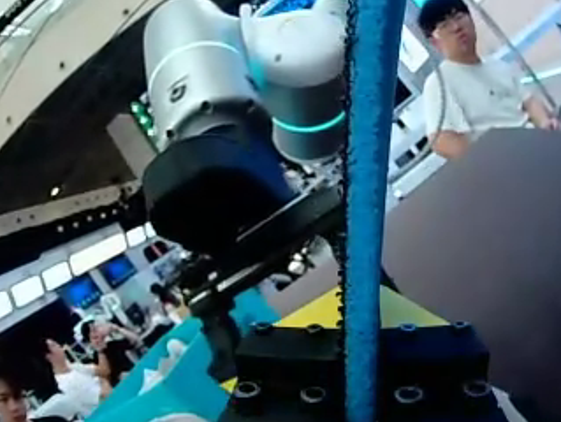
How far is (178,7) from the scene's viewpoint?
31.5 cm

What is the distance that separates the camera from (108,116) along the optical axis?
6212mm

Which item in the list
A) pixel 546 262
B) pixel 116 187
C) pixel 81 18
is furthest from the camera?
pixel 116 187

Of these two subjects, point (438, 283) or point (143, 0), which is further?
point (143, 0)

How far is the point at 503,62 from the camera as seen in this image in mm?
1228

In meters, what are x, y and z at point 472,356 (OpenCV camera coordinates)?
(0.039, 0.034, 0.069)

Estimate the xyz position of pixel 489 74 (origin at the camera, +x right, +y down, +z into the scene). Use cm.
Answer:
(78.2, -50.4, 117.4)

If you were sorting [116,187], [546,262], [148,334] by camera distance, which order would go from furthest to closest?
[116,187]
[148,334]
[546,262]

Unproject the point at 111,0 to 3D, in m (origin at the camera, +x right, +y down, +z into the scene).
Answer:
(-2.897, -3.099, 4.831)

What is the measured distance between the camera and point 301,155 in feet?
1.347

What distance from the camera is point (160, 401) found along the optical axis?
0.427 meters

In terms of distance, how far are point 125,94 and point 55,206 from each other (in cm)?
275.1

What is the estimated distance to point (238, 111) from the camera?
26.7 cm

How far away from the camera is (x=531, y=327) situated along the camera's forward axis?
9.85 inches

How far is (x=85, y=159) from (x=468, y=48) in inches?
279.78

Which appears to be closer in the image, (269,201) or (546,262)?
(269,201)

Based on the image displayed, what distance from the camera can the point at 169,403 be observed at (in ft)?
1.394

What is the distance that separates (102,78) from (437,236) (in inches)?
255.58

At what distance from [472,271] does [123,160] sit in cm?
702.7

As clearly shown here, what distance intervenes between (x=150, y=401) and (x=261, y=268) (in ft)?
1.110

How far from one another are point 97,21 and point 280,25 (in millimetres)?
6120

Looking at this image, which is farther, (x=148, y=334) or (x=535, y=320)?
(x=148, y=334)

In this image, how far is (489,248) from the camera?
41.3 centimetres
